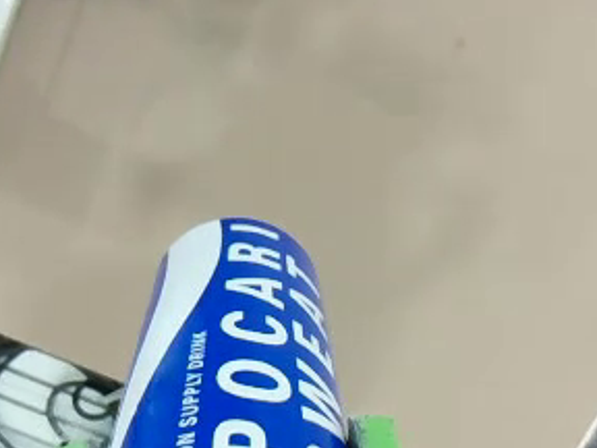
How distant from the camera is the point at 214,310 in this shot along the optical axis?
15.9cm

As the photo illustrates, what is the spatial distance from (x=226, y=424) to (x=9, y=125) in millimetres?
374

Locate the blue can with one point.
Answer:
(226,428)

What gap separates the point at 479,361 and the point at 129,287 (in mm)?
240

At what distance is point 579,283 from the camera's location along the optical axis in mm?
490

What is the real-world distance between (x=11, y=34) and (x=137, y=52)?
3.13 inches

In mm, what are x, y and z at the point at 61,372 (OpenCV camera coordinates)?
(-207, 128, 626)

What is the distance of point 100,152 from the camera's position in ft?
1.47

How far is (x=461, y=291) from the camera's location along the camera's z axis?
486mm

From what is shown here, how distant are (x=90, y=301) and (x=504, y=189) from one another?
276 millimetres

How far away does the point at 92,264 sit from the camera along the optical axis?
1.530 ft

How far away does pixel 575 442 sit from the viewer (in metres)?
0.52

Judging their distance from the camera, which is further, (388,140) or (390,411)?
(390,411)

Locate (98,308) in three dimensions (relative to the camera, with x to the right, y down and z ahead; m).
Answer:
(-0.129, 0.054, 0.474)

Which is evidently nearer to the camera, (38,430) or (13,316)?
(13,316)

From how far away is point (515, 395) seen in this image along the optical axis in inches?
20.05

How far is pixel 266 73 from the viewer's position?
0.44m

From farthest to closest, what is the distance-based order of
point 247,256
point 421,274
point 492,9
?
point 421,274
point 492,9
point 247,256
